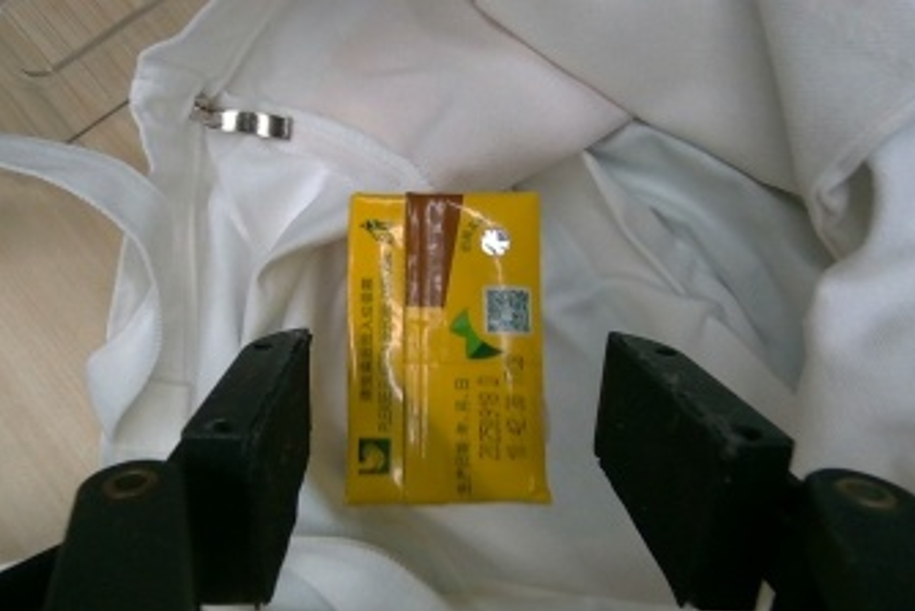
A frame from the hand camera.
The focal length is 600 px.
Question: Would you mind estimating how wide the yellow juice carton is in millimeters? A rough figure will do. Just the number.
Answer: 37

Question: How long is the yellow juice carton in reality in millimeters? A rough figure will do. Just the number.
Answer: 60

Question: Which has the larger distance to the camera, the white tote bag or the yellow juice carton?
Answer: white tote bag

